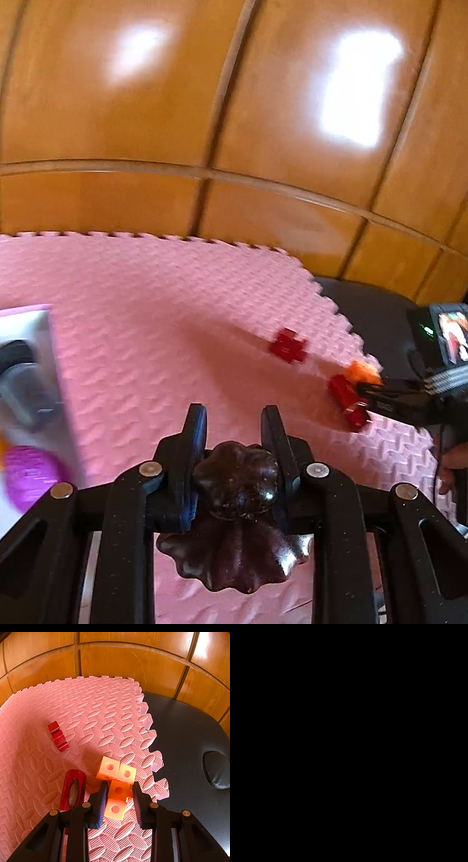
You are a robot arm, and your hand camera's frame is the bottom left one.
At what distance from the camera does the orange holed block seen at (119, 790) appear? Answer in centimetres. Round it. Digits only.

11

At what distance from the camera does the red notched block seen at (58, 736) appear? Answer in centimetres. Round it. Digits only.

13

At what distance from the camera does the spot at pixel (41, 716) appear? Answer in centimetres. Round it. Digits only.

20

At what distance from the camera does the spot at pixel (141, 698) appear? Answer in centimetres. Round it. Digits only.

26

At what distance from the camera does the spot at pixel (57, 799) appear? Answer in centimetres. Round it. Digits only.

11

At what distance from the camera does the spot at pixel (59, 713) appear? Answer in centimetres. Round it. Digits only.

20

